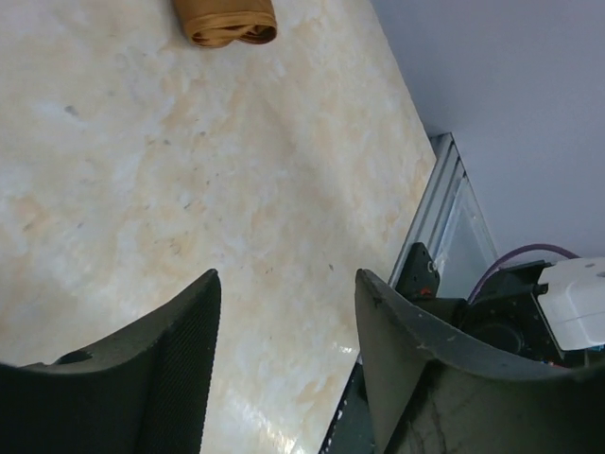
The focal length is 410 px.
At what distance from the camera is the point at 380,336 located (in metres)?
0.109

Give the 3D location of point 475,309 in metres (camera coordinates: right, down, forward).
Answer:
(0.150, 0.072, 0.361)

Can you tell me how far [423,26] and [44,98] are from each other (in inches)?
18.63

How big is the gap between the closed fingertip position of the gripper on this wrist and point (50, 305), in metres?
0.124

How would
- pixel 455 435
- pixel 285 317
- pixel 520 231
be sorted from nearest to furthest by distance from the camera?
1. pixel 455 435
2. pixel 285 317
3. pixel 520 231

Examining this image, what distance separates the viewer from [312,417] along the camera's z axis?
33.0cm

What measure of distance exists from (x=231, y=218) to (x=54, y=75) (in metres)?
0.132

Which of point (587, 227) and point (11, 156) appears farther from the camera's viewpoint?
point (587, 227)

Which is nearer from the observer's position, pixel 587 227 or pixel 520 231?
pixel 587 227

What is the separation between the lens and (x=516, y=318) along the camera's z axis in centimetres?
34.2

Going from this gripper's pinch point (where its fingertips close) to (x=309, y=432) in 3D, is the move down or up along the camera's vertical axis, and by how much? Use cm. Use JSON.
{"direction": "down", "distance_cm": 14.5}

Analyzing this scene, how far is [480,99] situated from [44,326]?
56.8cm

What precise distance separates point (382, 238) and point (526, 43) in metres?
0.300

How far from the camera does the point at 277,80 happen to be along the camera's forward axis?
1.086 ft

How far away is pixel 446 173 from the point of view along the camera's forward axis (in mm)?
592

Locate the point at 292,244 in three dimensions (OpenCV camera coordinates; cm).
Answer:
(-0.8, 1.4, 32.8)

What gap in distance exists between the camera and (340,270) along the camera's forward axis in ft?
1.235

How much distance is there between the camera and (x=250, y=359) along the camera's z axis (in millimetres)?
285

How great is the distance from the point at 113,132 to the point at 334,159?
21.1cm

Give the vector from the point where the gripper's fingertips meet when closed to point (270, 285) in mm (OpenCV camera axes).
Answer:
(-19, 24, 157)

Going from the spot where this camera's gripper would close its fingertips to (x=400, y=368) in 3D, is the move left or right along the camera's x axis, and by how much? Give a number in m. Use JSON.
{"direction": "right", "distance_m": 0.027}

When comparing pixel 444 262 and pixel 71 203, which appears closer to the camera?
pixel 71 203

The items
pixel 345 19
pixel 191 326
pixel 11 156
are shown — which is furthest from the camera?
pixel 345 19

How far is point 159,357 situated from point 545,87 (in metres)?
0.589

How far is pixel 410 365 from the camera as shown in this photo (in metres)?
0.083

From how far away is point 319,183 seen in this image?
0.362m

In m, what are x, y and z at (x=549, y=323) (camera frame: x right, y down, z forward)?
(0.198, 0.078, 0.332)
